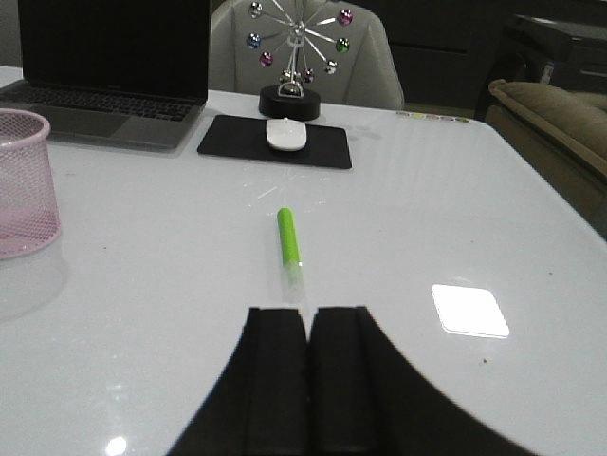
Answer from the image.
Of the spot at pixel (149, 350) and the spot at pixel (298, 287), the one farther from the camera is the spot at pixel (298, 287).
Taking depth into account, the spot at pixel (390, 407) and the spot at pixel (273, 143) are 56.6 centimetres apart.
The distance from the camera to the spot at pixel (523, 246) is 49.8 centimetres.
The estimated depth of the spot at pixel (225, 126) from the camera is 70.6 centimetres.
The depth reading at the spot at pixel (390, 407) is 8.1 centimetres.
